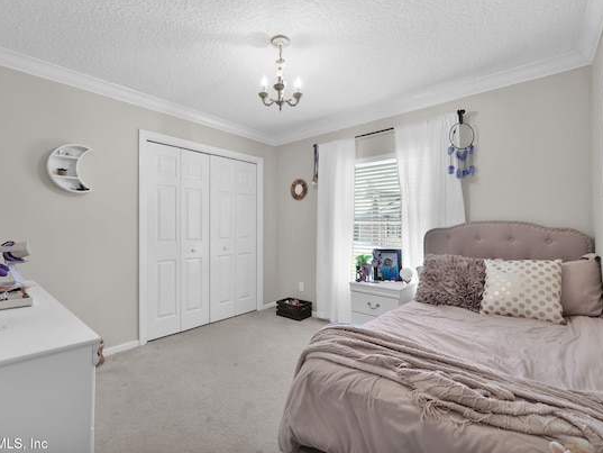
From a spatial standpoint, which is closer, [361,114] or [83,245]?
[83,245]

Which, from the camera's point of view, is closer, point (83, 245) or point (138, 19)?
point (138, 19)

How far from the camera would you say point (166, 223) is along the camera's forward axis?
3.36m

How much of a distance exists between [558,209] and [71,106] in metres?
4.14

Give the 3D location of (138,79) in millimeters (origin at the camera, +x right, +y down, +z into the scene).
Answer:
(-1473, -1327, 2769)

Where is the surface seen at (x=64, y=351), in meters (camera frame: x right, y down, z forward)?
(-0.74, 0.39, 0.94)

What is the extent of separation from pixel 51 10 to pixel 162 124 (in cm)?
146

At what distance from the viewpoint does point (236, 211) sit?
415cm

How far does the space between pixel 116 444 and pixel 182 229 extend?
85.4 inches

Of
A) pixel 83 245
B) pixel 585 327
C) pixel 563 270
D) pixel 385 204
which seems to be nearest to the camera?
pixel 585 327

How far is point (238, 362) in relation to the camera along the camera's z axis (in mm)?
2757

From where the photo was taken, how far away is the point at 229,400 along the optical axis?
2.16 metres

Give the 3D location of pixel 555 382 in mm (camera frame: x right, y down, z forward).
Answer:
(953, 589, 1260)

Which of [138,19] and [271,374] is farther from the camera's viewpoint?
[271,374]

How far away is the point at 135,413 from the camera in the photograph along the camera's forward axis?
199cm

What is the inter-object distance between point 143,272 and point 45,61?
1970mm

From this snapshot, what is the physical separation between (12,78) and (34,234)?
123 cm

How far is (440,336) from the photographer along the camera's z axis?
1.75m

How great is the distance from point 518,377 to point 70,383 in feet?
5.11

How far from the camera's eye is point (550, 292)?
215 centimetres

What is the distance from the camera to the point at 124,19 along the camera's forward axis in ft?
6.48

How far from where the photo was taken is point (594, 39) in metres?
2.27

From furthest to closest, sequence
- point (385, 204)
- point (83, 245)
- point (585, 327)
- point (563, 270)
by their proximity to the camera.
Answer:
point (385, 204)
point (83, 245)
point (563, 270)
point (585, 327)
